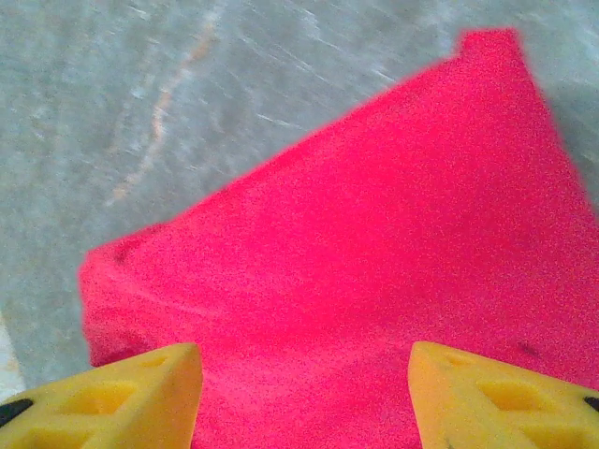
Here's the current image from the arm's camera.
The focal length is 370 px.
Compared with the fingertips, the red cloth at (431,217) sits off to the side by 4.3 cm right.
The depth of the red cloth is 12.3 cm.
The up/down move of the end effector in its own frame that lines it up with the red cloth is 2.0 cm up.
